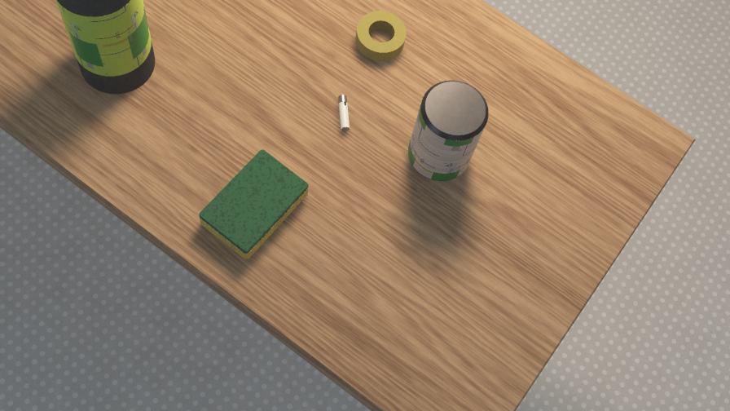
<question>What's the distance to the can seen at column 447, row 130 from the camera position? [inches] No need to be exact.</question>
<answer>39</answer>
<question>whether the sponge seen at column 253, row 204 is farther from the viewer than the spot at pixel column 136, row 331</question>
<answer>No</answer>
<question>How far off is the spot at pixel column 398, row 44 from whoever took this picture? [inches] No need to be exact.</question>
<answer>44</answer>
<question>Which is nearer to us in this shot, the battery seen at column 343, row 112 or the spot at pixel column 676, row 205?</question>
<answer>battery seen at column 343, row 112</answer>
